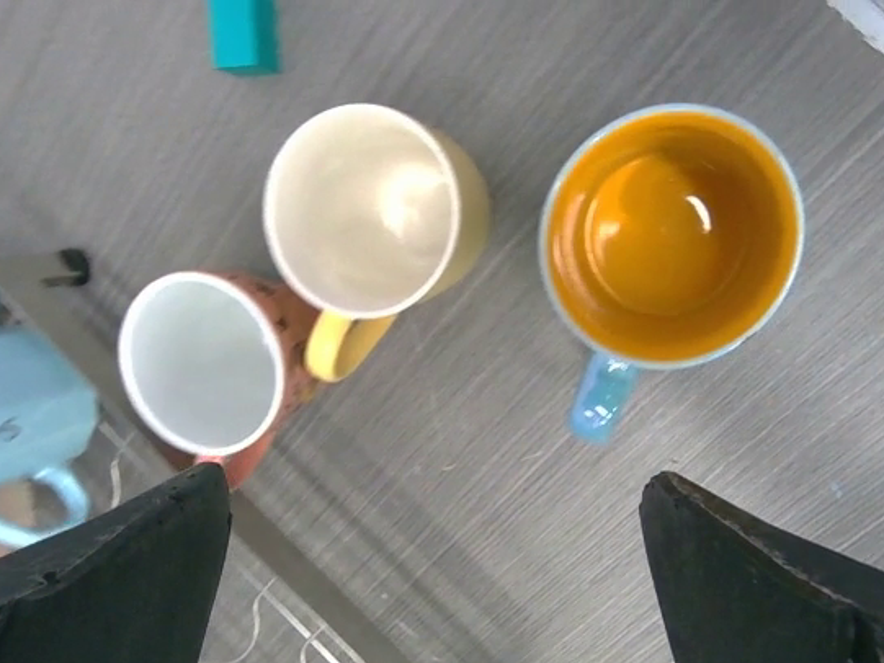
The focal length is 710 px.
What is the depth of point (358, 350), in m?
0.331
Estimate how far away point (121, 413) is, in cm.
38.7
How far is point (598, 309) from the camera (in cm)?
25.8
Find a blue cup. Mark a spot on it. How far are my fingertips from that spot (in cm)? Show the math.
Where the fingertips would meet: at (432, 485), depth ≈ 14.9 cm
Blue cup: at (670, 227), depth ≈ 32.5 cm
Forward = object depth - fingertip depth = 32.5 - 14.9 = 17.6 cm
Right of the fingertips ≈ 10.6 cm
Down from the fingertips ≈ -9.7 cm
Distance = √(forward² + right² + down²) = √(17.6² + 10.6² + (-9.7)²) = 22.7 cm
